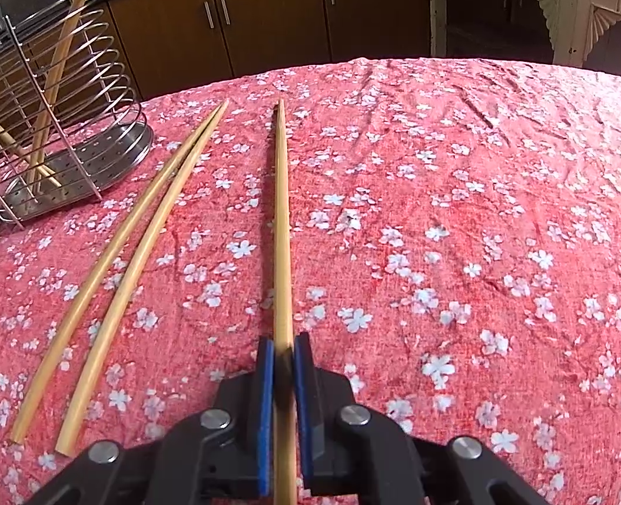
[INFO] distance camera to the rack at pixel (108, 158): 22.4 cm
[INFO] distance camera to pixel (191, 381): 12.4 cm
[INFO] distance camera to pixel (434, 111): 23.7 cm
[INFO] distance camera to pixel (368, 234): 16.4 cm
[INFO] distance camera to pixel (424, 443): 7.5 cm
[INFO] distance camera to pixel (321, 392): 9.1 cm
